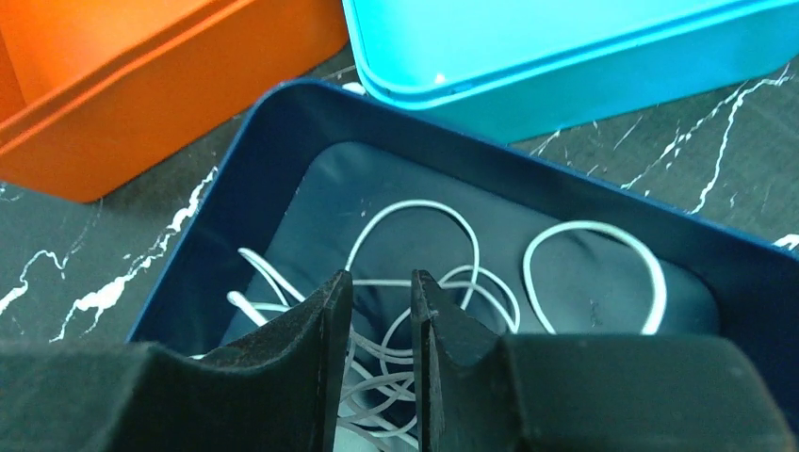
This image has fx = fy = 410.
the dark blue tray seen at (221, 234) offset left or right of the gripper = 5.8 cm to the left
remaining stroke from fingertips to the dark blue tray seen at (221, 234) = 1.4 cm
